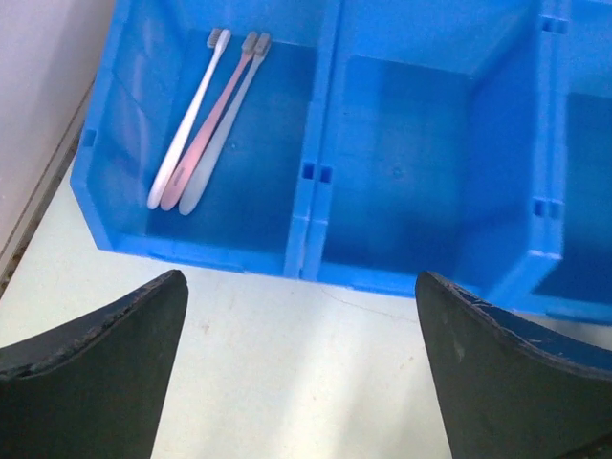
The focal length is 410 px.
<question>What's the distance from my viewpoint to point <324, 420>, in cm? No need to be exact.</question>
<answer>Approximately 35 centimeters.</answer>
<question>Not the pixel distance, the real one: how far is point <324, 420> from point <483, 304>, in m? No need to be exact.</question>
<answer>Approximately 0.28 meters.</answer>
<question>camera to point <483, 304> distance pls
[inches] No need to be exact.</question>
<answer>Approximately 4 inches.</answer>
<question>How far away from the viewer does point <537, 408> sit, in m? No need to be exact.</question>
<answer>Approximately 0.07 meters.</answer>
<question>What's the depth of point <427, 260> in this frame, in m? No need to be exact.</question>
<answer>Approximately 0.37 meters.</answer>
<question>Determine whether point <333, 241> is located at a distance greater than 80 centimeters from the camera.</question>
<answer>Nope.</answer>
